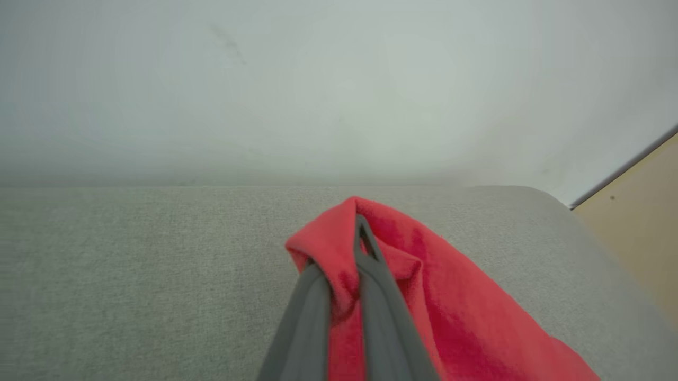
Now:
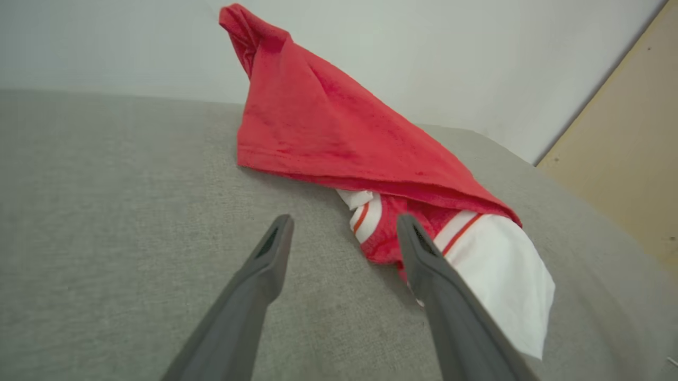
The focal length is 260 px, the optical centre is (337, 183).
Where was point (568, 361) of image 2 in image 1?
out of view
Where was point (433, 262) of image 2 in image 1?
on the gripper
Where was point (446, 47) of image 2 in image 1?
[550, 95]
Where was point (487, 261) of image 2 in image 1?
out of view
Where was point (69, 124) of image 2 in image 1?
out of view
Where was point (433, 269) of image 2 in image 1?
on the gripper
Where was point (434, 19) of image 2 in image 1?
[552, 61]
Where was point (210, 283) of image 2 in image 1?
out of view
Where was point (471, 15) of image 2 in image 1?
[596, 59]
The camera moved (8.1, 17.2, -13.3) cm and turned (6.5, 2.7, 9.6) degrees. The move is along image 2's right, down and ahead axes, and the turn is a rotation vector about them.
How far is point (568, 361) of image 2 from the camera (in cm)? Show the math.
Match in image 1: out of view, so can't triangulate
Depth by eye: about 18.0 cm
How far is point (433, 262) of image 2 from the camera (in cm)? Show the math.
Match in image 1: it moves with the camera, so can't triangulate
Depth by eye: about 7.7 cm
